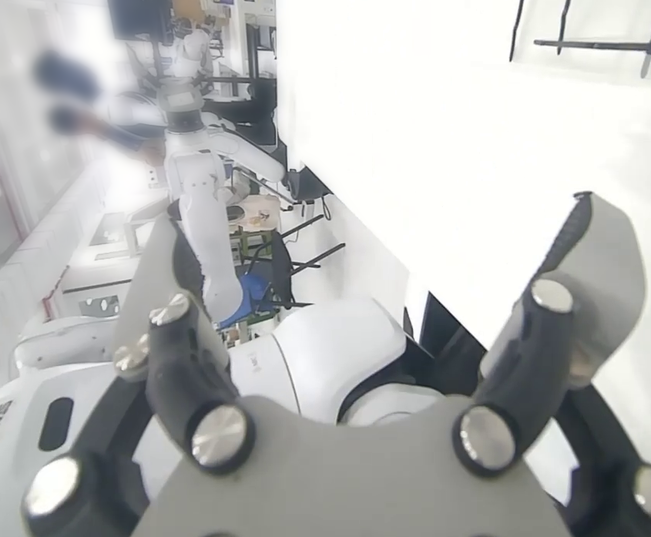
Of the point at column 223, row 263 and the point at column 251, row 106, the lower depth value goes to the point at column 223, row 263.
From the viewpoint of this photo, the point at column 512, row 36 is 0.179 m away.
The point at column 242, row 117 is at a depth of 2.680 m.
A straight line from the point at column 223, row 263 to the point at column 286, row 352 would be 0.298 m long.
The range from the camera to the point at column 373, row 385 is 0.584 m.
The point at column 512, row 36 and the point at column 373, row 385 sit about 0.515 m from each other.
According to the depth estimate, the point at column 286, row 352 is 0.599 m from the camera.
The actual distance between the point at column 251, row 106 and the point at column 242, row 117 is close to 0.123 m.
